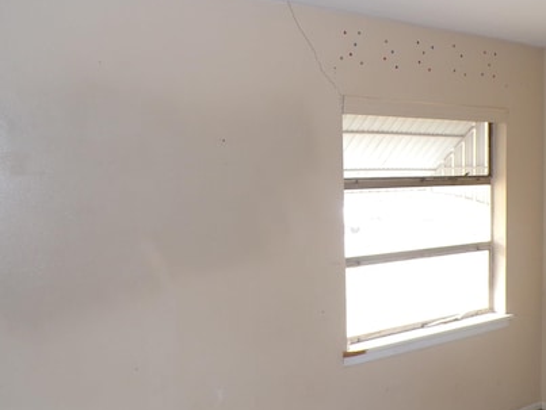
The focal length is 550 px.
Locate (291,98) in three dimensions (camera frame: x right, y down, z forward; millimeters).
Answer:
(98, -525, 2716)

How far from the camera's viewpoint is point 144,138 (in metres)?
2.42

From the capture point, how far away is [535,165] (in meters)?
3.58

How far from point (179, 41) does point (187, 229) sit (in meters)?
0.82

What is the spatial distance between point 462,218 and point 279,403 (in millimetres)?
1683

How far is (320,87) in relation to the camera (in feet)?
9.15

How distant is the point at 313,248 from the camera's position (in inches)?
110

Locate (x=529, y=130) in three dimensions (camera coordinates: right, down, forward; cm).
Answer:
(172, -50, 354)

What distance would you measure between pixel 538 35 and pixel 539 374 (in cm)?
231

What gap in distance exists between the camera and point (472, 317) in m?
3.45

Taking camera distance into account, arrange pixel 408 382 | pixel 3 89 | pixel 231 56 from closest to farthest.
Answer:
pixel 3 89, pixel 231 56, pixel 408 382

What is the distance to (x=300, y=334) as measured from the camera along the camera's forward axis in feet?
9.11

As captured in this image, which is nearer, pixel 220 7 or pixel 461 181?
pixel 220 7

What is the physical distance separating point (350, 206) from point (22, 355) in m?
1.72

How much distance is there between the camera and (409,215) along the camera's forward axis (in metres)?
3.25

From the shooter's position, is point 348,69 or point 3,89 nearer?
point 3,89

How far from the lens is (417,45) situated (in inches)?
121

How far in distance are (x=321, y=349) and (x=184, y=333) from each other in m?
0.75

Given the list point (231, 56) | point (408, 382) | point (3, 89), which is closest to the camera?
point (3, 89)

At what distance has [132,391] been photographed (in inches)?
95.3

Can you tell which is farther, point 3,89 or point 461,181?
point 461,181

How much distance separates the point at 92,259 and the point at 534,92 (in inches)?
116

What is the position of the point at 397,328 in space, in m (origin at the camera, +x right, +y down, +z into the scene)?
(0.75, 0.74, 3.20)
